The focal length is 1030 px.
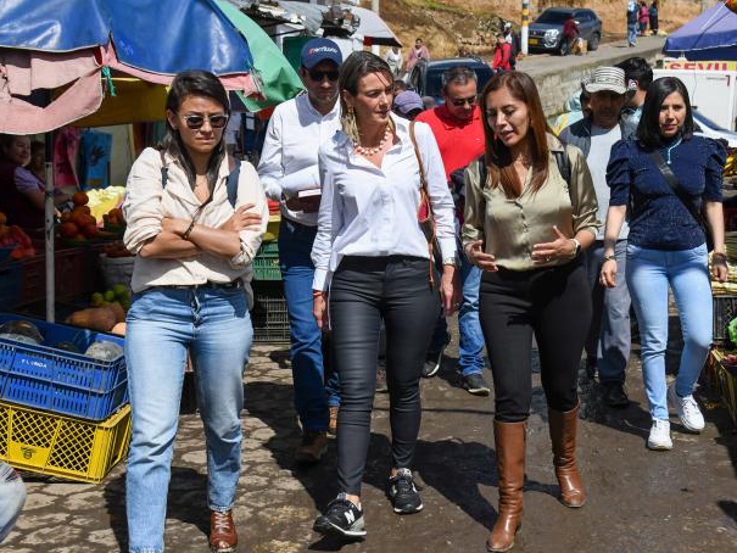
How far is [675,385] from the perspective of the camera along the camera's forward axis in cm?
610

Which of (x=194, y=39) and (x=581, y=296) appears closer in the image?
(x=581, y=296)

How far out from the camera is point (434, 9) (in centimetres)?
4758

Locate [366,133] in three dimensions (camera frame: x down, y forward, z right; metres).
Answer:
(-0.66, 4.70, -0.01)

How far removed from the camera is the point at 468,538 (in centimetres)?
467

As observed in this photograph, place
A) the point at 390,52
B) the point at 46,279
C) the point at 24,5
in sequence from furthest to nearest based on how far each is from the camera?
the point at 390,52 → the point at 46,279 → the point at 24,5

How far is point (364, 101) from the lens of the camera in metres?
4.62

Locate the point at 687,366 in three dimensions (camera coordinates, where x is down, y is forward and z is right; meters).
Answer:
(0.52, 5.92, 1.85)

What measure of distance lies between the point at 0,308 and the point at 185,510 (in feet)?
6.24

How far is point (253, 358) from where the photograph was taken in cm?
793

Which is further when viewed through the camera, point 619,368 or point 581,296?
point 619,368

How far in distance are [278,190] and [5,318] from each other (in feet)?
5.50

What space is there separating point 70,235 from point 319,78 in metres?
2.64

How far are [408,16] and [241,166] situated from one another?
41.9 meters

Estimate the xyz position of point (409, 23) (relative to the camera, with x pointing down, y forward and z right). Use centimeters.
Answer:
(-1089, 4402, 178)

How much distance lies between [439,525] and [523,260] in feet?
4.35

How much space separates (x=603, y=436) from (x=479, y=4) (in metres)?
48.9

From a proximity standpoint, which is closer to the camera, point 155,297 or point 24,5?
point 155,297

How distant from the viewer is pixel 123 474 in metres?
5.49

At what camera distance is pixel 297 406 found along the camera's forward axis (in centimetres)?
562

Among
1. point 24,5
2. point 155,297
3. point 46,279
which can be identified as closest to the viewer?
point 155,297

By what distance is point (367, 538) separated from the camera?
4699 millimetres

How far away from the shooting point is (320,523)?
448cm
